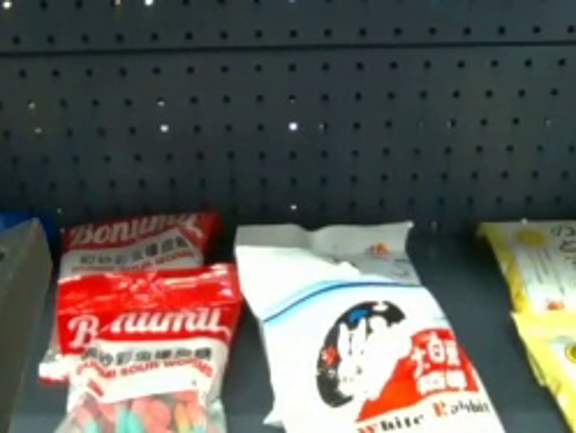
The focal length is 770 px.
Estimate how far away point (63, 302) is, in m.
0.546
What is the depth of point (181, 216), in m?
0.632
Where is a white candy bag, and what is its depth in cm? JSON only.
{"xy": [387, 417], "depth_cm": 45.5}
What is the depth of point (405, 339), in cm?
47.6
